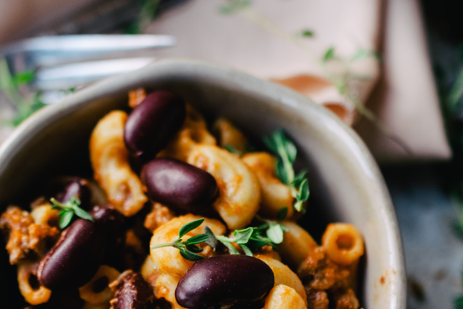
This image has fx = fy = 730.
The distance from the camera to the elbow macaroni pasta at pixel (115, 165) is 16.8 cm.
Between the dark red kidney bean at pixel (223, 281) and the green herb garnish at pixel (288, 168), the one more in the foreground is the dark red kidney bean.
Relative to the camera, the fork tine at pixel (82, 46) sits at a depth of 22.5 cm.
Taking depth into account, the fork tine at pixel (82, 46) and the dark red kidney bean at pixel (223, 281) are 11.5 cm apart.
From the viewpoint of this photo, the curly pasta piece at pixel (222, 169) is 15.9 cm away.
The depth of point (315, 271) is 15.8 cm.
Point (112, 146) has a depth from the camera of 16.8 cm.
